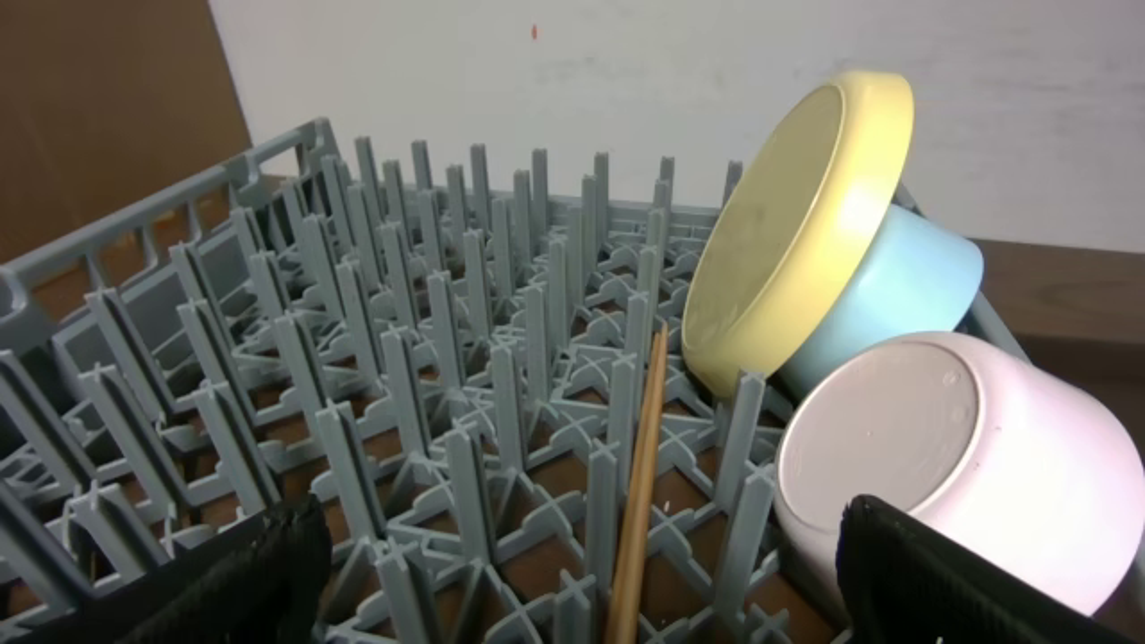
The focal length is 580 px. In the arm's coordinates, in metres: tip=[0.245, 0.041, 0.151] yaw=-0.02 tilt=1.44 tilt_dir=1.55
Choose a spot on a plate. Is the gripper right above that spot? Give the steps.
Plate: pixel (786, 226)
Spot straight below the gripper: below the picture
Error right in the picture ~ 0.092 m
Error up in the picture ~ 0.175 m
Picture right, in the arm's axes = (cos(yaw), sin(yaw)) = (cos(-0.02), sin(-0.02)) = (1.000, -0.020)
Picture up, in the arm's axes = (-sin(yaw), cos(yaw)) = (0.020, 1.000)
Move = error right * picture right + error up * picture up = 0.092 * (1.000, -0.020) + 0.175 * (0.020, 1.000) = (0.096, 0.173) m
Goal = tip + move = (0.245, 0.041) + (0.096, 0.173) = (0.341, 0.214) m
Length of the move = sqrt(0.096**2 + 0.173**2) = 0.198 m
Lined up (within 0.02 m)? 0.198 >= 0.02, so no
